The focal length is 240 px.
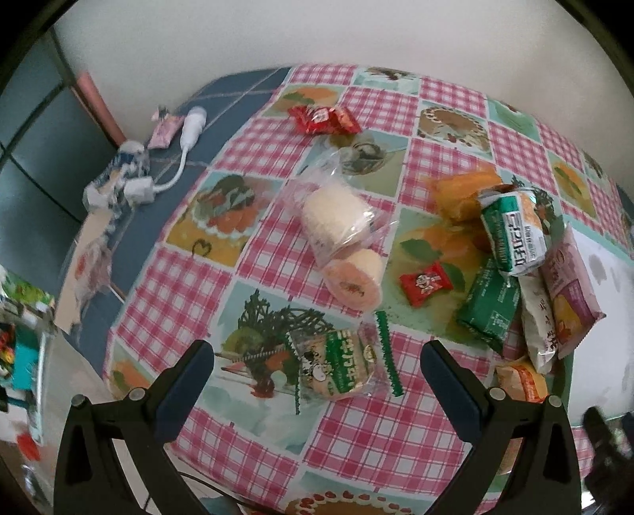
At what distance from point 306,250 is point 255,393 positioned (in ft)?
0.433

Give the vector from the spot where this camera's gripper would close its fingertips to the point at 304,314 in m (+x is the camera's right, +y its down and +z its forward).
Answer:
(-0.009, 0.000, 0.067)

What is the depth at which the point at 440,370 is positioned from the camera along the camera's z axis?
8.4 cm

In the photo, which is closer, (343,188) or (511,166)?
(343,188)

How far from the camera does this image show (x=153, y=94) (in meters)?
0.592

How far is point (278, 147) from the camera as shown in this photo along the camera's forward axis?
289 mm

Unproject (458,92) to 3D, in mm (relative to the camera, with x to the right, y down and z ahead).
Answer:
(255, -321, 288)

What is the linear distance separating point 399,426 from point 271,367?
0.367 ft

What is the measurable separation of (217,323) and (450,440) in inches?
8.78

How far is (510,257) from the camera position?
0.139 metres

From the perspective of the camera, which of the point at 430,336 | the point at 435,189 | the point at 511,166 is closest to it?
the point at 430,336

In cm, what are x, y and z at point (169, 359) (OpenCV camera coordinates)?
(-14.1, 8.3, 19.2)

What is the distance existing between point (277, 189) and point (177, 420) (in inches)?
9.51

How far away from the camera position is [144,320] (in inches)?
8.42

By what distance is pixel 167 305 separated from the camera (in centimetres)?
21.8

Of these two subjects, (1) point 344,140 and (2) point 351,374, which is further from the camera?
(1) point 344,140

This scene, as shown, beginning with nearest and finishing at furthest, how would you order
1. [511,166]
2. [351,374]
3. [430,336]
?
[351,374] → [430,336] → [511,166]

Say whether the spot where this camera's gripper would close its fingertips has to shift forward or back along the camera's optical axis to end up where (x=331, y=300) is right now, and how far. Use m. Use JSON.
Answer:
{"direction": "forward", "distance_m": 0.070}

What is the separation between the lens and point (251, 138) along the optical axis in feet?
1.013

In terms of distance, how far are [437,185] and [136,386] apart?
14.15 inches

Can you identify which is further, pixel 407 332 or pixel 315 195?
pixel 315 195

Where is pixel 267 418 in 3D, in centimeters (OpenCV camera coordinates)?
(-3.8, 11.4, 16.2)

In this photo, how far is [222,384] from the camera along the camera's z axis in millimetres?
179

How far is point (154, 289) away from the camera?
0.229 m

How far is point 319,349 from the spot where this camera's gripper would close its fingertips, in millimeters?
39

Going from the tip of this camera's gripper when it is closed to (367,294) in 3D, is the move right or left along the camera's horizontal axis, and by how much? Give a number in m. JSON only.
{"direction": "right", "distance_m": 0.037}

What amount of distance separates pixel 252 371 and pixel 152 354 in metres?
0.113
